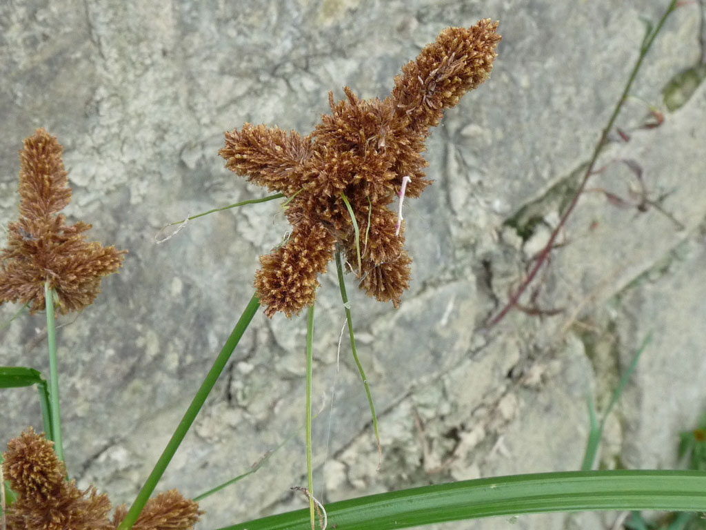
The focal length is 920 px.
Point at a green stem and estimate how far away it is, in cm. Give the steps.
Position in the image: (355, 352)
Endpoints: (336, 252), (378, 468)
Size in pixels = sqrt((378 - 336)^2 + (468 - 252)^2) = 220 px
True size: about 4.5 cm
Distance from the camera = focal length * true size / size in pixels = 920 * 4.5 / 220 = 18.8 cm
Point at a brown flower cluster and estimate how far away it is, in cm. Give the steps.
Position in the image: (358, 172)
Endpoints: (258, 295), (485, 19)
Size in pixels = sqrt((485 - 258)^2 + (295 - 19)^2) = 357 px
True size: about 6.9 cm
Distance from the camera = focal length * true size / size in pixels = 920 * 6.9 / 357 = 17.8 cm
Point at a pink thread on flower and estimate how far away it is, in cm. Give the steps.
Position in the image: (401, 201)
Endpoints: (396, 234), (406, 175)
Size in pixels = sqrt((406 - 396)^2 + (234 - 175)^2) = 60 px
True size: about 1.2 cm
Distance from the camera = focal length * true size / size in pixels = 920 * 1.2 / 60 = 18.4 cm
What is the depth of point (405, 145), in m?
0.18
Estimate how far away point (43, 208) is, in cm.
20.6
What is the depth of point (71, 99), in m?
0.27
